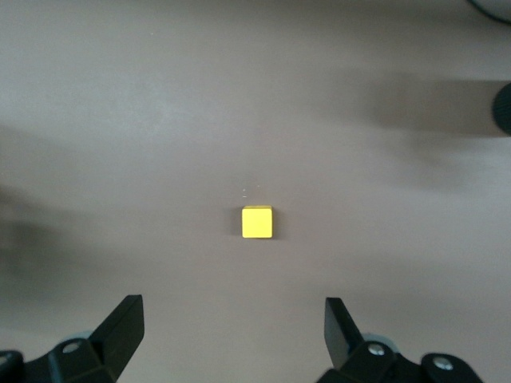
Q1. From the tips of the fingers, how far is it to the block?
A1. The gap is 35.9 cm.

